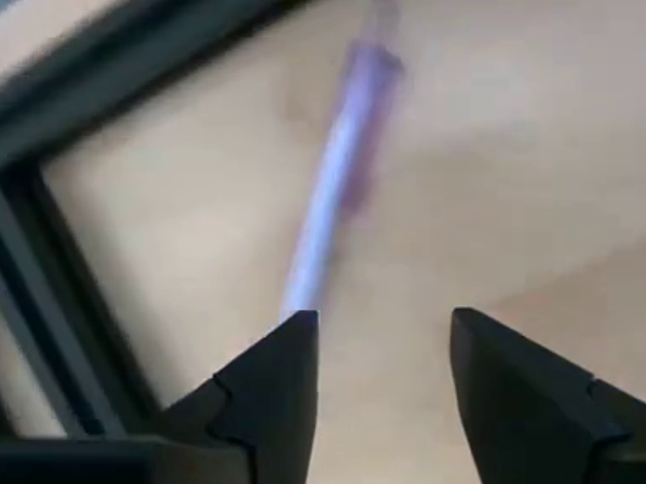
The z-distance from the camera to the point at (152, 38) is 5.6in.
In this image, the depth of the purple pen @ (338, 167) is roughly 5.9in.
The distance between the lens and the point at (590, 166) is 5.5in.
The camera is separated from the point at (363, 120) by 5.9in.
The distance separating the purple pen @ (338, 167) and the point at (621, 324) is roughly 3.4in.
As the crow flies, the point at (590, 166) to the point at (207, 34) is 4.1in.
